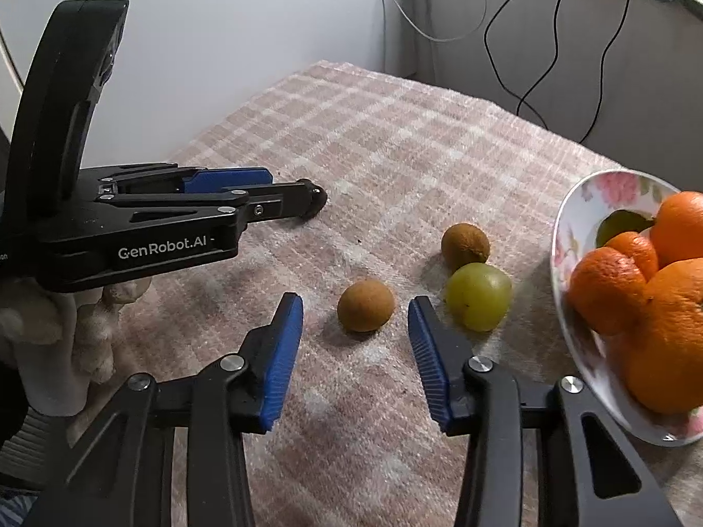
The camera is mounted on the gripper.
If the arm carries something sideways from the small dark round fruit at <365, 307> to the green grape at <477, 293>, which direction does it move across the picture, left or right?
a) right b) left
a) right
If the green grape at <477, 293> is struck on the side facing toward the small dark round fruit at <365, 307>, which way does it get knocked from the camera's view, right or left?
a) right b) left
a) right
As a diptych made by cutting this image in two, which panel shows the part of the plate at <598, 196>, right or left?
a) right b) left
a) right
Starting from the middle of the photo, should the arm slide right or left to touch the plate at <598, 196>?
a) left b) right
b) right
